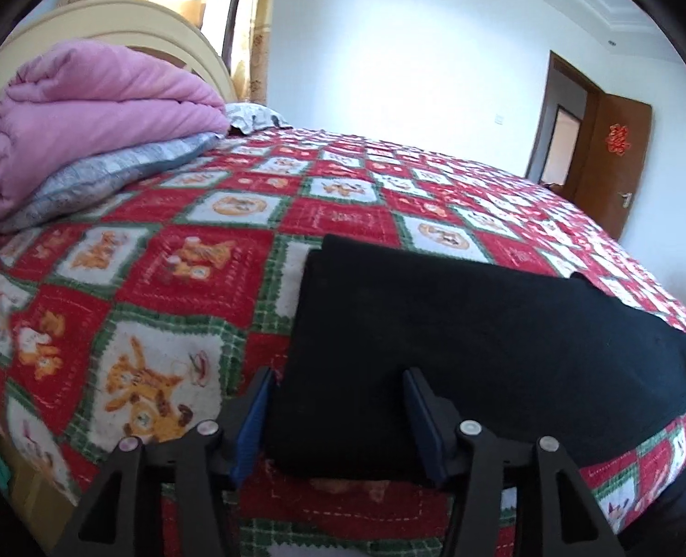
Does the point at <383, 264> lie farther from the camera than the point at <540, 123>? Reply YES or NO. NO
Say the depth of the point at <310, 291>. 0.134 m
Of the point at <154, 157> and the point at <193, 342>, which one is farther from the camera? The point at <154, 157>
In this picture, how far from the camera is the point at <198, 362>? 0.120 m
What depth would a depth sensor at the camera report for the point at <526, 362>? 0.123 m
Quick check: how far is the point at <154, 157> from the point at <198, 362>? 0.366 m
